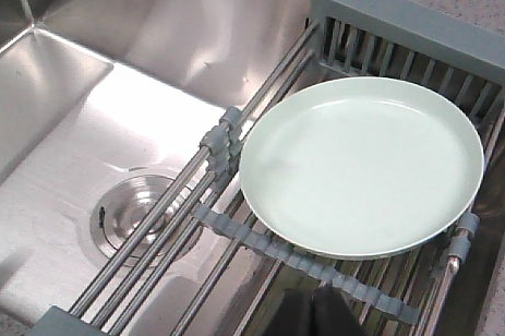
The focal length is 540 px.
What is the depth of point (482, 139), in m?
0.445
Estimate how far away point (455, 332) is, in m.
0.309
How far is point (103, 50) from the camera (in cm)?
65.4
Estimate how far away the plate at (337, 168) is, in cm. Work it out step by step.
True size ≈ 17.8 cm
Edge pixels: (240, 168), (482, 168)
Size in pixels = 482 − 240 = 242 px
Depth = focal length × true size / size in pixels = 540 × 17.8 / 242 = 39.7 cm
